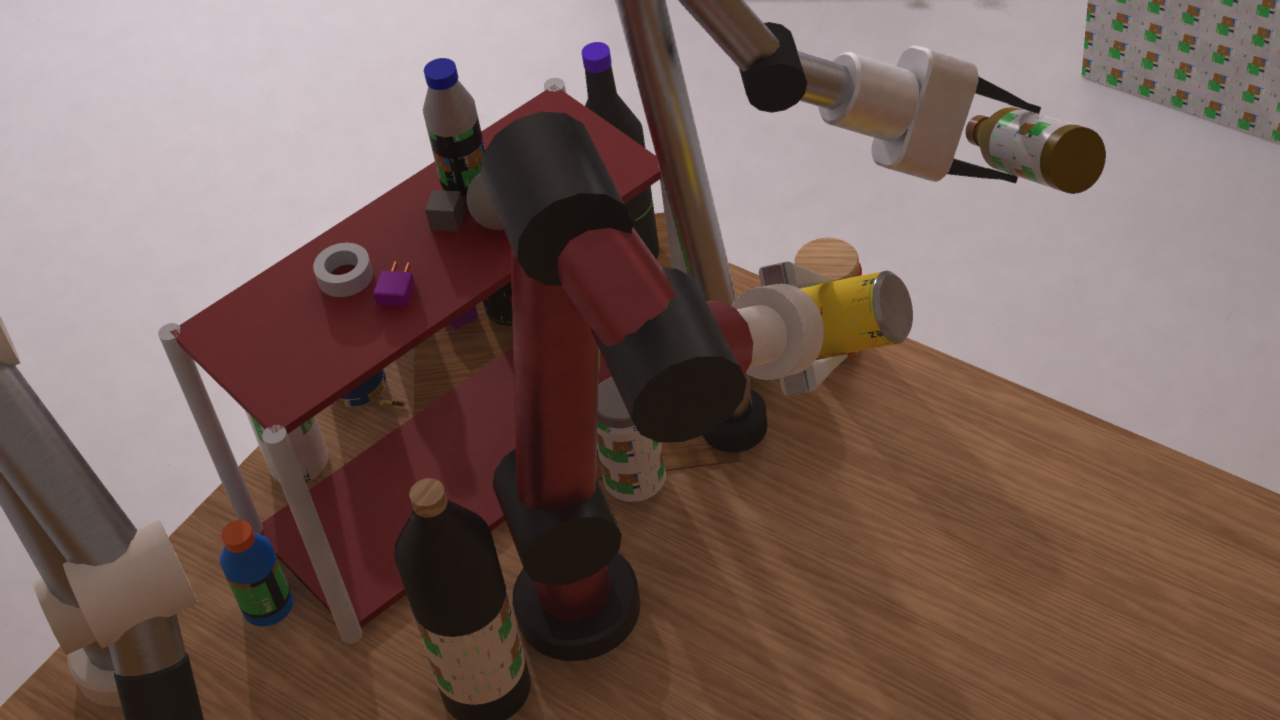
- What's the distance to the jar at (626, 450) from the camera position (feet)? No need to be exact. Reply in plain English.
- The jar at (626, 450) appears at a camera distance of 6 feet.
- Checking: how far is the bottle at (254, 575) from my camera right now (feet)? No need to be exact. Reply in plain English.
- The camera's distance to the bottle at (254, 575) comes out to 6 feet.
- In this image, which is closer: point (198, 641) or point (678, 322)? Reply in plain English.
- Between point (198, 641) and point (678, 322), the lens is nearest to point (678, 322).
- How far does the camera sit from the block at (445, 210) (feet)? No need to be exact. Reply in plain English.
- The range from the camera to the block at (445, 210) is 6 feet.
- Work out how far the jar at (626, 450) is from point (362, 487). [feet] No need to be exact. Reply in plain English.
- The distance from the jar at (626, 450) to point (362, 487) is 1 foot.
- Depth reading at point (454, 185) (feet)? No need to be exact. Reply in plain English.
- The estimated depth of point (454, 185) from the camera is 6 feet.
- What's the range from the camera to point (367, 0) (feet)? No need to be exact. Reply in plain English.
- The z-distance from the camera to point (367, 0) is 13 feet.
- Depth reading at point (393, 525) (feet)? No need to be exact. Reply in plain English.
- The distance from the camera to point (393, 525) is 7 feet.
